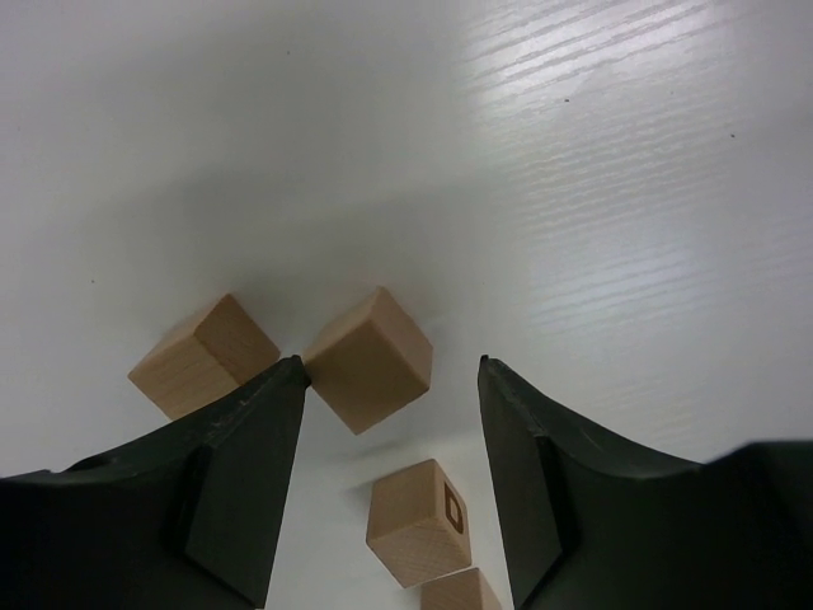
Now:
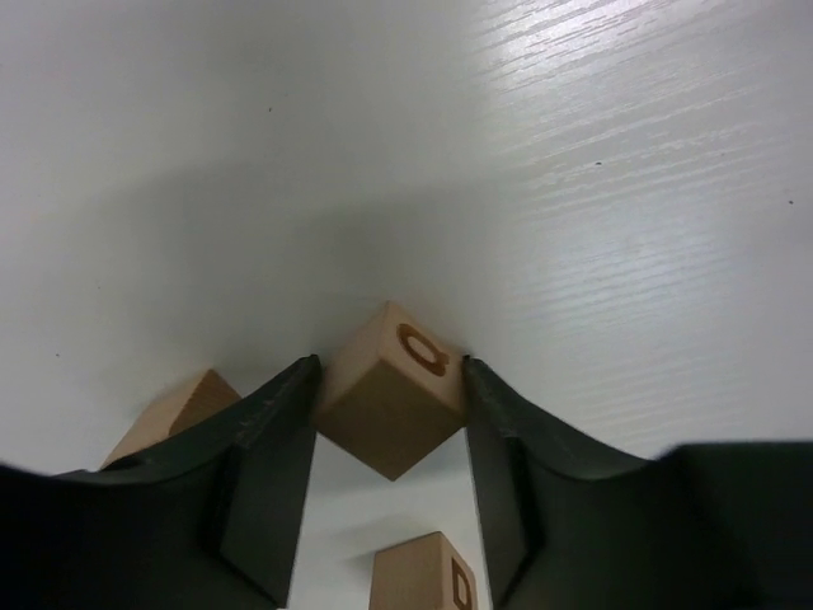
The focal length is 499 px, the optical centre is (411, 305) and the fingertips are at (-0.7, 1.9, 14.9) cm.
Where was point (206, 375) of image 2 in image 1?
[223, 298]
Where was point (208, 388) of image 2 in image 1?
[225, 307]
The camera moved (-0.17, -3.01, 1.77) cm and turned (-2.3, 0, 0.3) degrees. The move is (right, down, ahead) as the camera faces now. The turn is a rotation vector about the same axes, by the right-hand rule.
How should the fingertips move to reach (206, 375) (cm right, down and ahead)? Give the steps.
Match in image 1: (223, 298)
Lens distortion: small
Without the rotation = (223, 298) rotated by (2.3, 0, -0.3) degrees = (223, 279)
Shift in y = 279 - 375 = -96 px
Pixels from centre = 279 - 305 = -26 px
Depth = (focal length · move down - pixels from centre · move ahead) / shift = (499 · (-3.01) - (-26) · 1.77) / (-96) = (-1501.99 - (-46.02)) / (-96) = -1455.97 / (-96) = 15.2 cm
Right of the camera = (x - centre x) · depth / focal length = (206 - 411) · 15.2 / 499 = -6.2 cm
Down from the camera = (y - centre y) · depth / focal length = (375 - 305) · 15.2 / 499 = 2.1 cm
From the fingertips = (right, down, depth) - fingertips = (-6.2, 2.1, 15.2) - (-0.7, 1.9, 14.9) = (-5.5, 0.2, 0.3) cm
Would the fingertips close on that exact spot? no
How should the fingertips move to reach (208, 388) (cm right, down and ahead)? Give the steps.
Match in image 1: (225, 307)
Lens distortion: small
Without the rotation = (225, 307) rotated by (2.3, 0, -0.3) degrees = (225, 288)
Shift in y = 288 - 388 = -100 px
Pixels from centre = 288 - 305 = -17 px
Depth = (focal length · move down - pixels from centre · move ahead) / shift = (499 · (-3.01) - (-17) · 1.77) / (-100) = (-1501.99 - (-30.09)) / (-100) = -1471.9 / (-100) = 14.7 cm
Right of the camera = (x - centre x) · depth / focal length = (208 - 411) · 14.7 / 499 = -6.0 cm
Down from the camera = (y - centre y) · depth / focal length = (388 - 305) · 14.7 / 499 = 2.4 cm
From the fingertips = (right, down, depth) - fingertips = (-6.0, 2.4, 14.7) - (-0.7, 1.9, 14.9) = (-5.3, 0.5, -0.2) cm
Would the fingertips close on that exact spot? no
